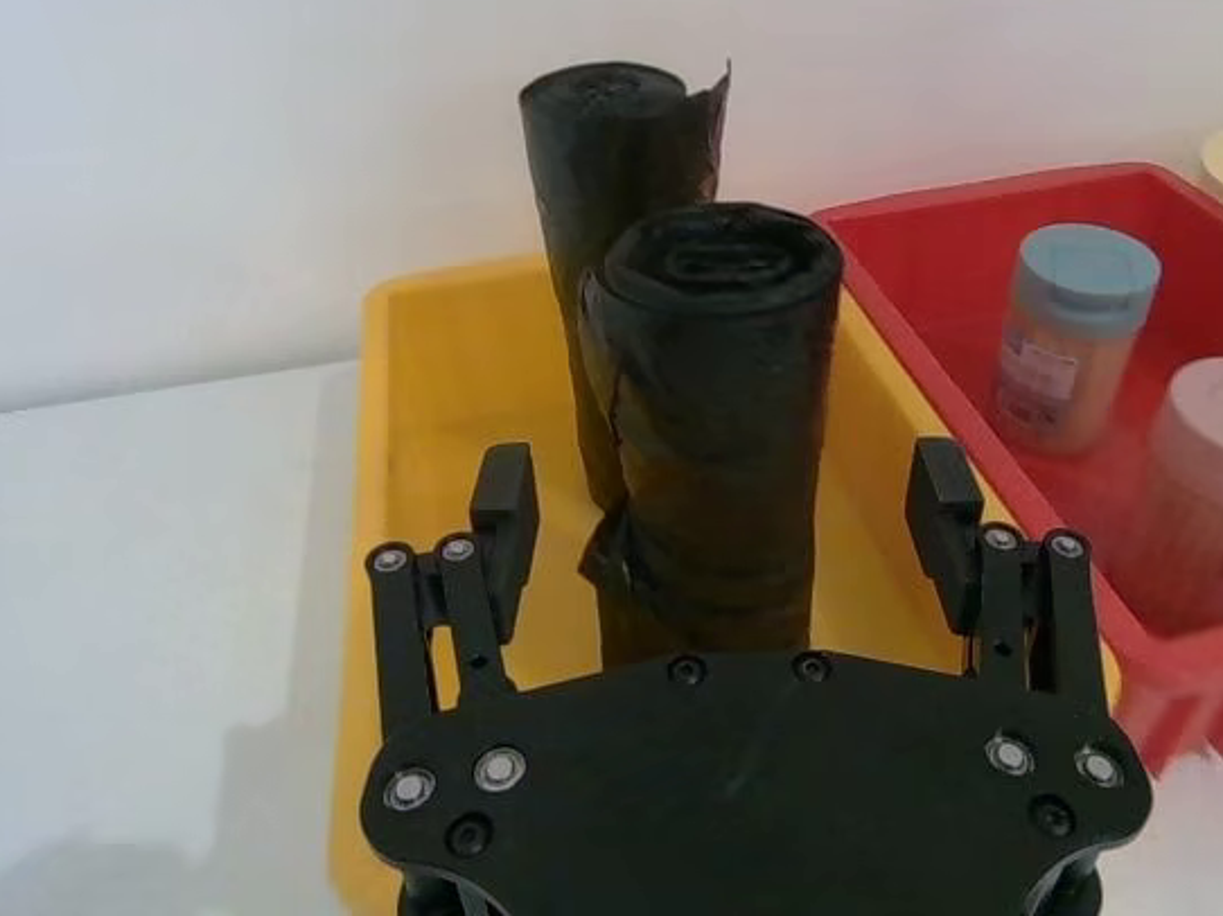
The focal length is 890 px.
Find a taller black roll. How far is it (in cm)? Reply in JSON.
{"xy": [709, 307], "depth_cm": 17.5}
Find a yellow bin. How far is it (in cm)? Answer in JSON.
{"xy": [465, 362], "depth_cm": 40.1}
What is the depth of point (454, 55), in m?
0.399
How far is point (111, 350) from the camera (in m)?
0.443
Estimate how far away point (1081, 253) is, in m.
0.340
